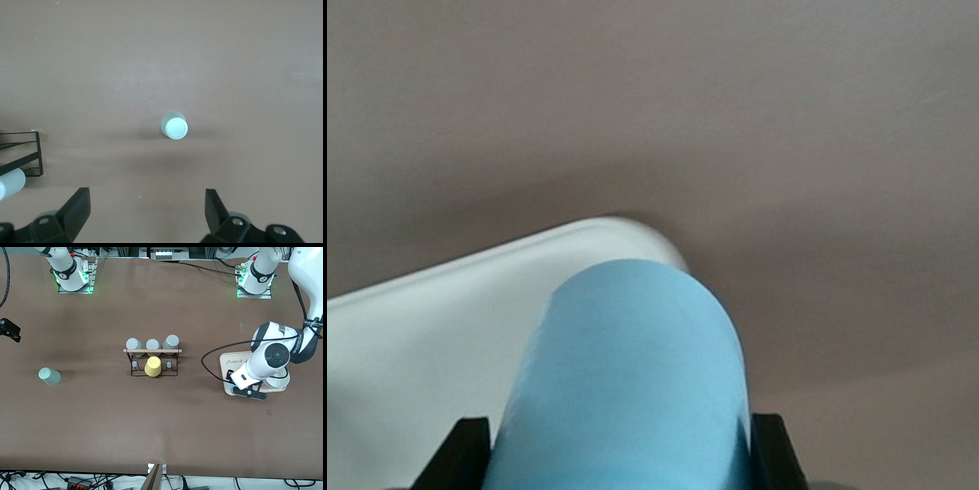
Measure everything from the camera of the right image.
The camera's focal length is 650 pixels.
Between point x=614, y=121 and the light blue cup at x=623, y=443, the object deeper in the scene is point x=614, y=121.
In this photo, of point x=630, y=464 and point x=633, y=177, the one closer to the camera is point x=630, y=464.
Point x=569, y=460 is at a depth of 12.8 centimetres.
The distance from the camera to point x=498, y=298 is 28.3 centimetres.
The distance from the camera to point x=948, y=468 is 30.7 centimetres.
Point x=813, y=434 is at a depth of 30.2 centimetres.
